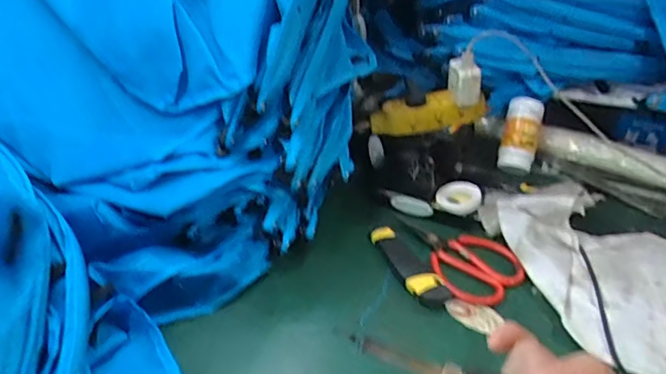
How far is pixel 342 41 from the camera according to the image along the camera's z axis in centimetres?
68.3

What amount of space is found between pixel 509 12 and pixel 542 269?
406 millimetres

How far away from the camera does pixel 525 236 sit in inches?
26.33

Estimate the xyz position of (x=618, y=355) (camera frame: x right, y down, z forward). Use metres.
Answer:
(0.295, 0.174, 0.549)

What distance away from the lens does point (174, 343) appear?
0.57 metres

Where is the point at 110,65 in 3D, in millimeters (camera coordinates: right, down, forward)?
(-273, -150, 642)

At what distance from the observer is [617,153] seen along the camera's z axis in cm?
78.0

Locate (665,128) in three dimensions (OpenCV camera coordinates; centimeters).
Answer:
(64.5, -11.3, 102.4)

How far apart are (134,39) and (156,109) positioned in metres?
0.08

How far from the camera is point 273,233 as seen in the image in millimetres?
642

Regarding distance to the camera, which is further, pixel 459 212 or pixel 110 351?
pixel 459 212

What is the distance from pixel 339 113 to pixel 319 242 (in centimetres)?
17.4

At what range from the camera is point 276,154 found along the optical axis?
62.8 cm

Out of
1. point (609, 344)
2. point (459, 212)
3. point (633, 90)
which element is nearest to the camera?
point (609, 344)

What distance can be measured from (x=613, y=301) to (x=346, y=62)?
42.7cm

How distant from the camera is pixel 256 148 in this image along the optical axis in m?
0.62

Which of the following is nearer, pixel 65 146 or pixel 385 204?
pixel 65 146

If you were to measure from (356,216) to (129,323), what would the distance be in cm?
32.0

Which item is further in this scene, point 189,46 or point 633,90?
point 633,90

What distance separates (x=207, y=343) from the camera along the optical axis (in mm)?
577

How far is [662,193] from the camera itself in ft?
2.48

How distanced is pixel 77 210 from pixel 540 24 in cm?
70.4

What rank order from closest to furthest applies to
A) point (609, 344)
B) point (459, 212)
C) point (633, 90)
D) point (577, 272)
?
point (609, 344) < point (577, 272) < point (459, 212) < point (633, 90)
